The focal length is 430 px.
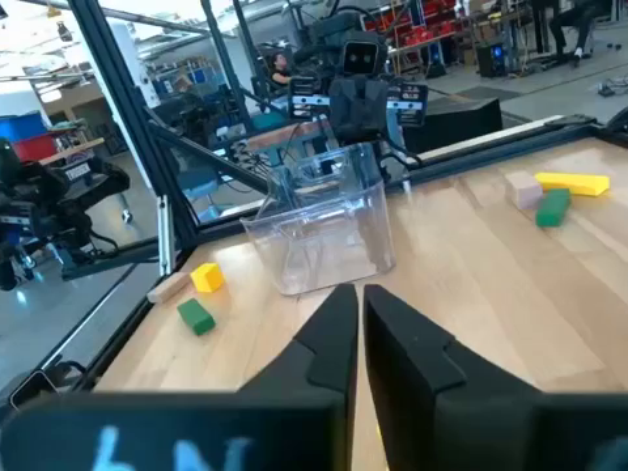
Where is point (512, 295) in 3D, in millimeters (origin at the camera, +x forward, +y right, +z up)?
(374, 179, -53)

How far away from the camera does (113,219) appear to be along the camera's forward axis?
4.211 metres

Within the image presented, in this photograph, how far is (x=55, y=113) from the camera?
14.932 ft

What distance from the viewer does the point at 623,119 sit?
61.2 cm

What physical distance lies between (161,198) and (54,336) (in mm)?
2386

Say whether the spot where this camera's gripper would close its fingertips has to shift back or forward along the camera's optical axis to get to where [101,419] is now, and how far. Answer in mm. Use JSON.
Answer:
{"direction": "back", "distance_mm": 76}

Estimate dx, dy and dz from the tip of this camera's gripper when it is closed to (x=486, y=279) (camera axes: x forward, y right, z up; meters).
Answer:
(0.300, 0.157, -0.026)

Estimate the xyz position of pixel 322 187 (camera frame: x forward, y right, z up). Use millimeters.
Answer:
(690, 14, 79)

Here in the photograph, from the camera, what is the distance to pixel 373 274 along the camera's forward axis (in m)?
0.487

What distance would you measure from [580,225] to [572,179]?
100 mm

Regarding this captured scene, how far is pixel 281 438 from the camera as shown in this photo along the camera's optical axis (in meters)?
0.034

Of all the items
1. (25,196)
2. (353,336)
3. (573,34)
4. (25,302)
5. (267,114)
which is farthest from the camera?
(573,34)

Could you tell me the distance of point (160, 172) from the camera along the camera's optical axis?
2.435 feet

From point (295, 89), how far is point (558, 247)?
1.227 feet

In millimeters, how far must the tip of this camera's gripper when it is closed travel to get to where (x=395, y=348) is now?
33

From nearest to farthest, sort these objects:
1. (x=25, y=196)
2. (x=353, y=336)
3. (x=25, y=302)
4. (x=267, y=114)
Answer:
(x=353, y=336) < (x=25, y=196) < (x=267, y=114) < (x=25, y=302)

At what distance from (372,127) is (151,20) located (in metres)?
4.670

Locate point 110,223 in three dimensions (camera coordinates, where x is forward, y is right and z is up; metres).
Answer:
(4.169, -2.009, 0.125)

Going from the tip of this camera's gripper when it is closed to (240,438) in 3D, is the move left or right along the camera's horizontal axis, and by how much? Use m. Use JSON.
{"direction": "left", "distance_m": 0.018}

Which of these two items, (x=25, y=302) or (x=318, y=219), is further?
(x=25, y=302)

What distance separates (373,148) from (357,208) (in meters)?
0.292

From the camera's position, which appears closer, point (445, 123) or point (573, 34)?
point (445, 123)

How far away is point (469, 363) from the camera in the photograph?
0.210 ft

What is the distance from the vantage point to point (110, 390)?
0.436 meters

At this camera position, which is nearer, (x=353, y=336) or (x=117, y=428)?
(x=117, y=428)

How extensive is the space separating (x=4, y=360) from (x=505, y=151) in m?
2.947

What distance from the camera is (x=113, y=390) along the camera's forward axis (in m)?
0.434
